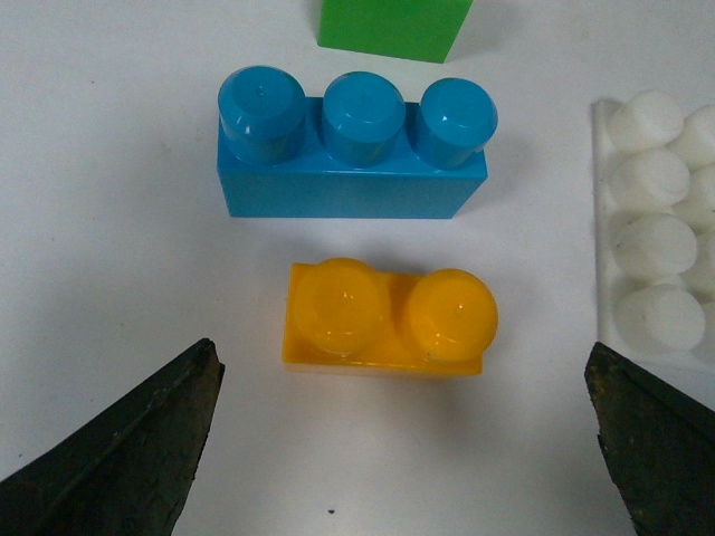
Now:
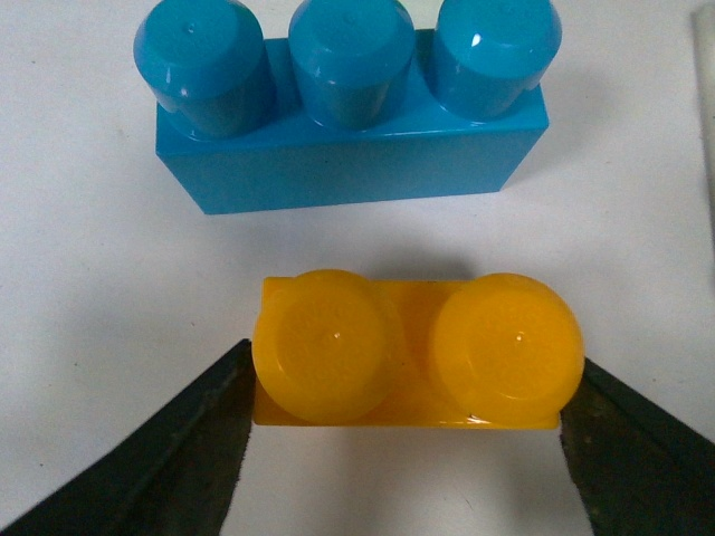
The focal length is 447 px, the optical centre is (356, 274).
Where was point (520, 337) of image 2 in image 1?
[461, 306]
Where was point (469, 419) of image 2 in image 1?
[426, 359]
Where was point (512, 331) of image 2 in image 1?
[456, 302]
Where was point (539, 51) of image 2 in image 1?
[482, 132]
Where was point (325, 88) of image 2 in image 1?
[343, 139]
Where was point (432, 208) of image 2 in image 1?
[402, 226]
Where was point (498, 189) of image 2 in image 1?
[450, 217]
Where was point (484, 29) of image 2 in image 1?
[449, 114]
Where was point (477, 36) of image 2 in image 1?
[445, 117]
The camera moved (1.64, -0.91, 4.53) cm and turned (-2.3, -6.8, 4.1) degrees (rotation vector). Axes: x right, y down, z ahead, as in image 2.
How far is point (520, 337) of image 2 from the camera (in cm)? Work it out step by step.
Same point in image 1: (461, 306)
Lens distortion: small
With the camera's turn undone = (461, 306) rotated by (2.3, 6.8, -4.1) degrees = (520, 279)
Parallax in y = 279 - 337 = -58 px
Pixels from centre = 279 - 274 = 5 px
Depth = (focal length · move down - pixels from centre · move ahead) / parallax = (447 · (-0.91) - 5 · 4.53) / (-58) = (-406.77 - 22.65) / (-58) = -429.42 / (-58) = 7.4 cm
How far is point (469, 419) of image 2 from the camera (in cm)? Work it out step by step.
Same point in image 1: (426, 359)
Lens distortion: small
With the camera's turn undone = (426, 359) rotated by (2.3, 6.8, -4.1) degrees = (486, 335)
Parallax in y = 335 - 419 = -84 px
Pixels from centre = 335 - 274 = 61 px
Depth = (focal length · move down - pixels from centre · move ahead) / parallax = (447 · (-0.91) - 61 · 4.53) / (-84) = (-406.77 - 276.33) / (-84) = -683.1 / (-84) = 8.1 cm
